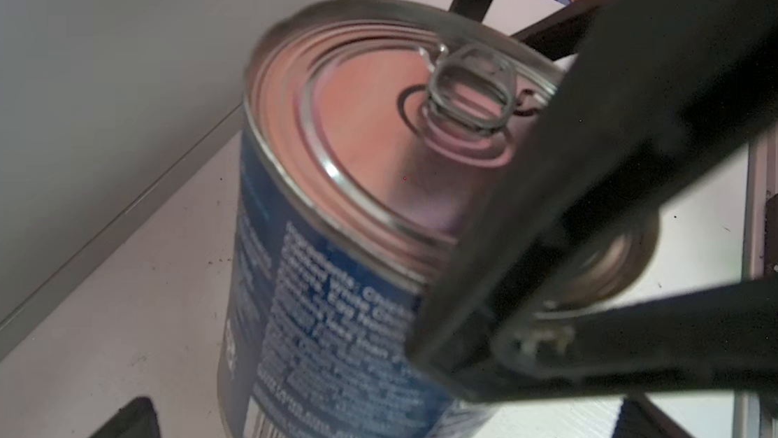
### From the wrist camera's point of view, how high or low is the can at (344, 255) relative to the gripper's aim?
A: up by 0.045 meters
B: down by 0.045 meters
A

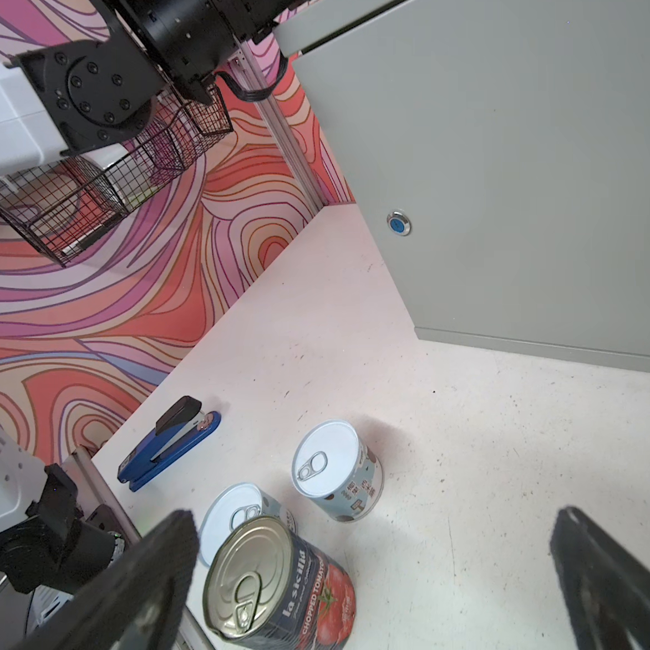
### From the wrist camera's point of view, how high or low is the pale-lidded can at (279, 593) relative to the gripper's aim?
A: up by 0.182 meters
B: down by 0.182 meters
B

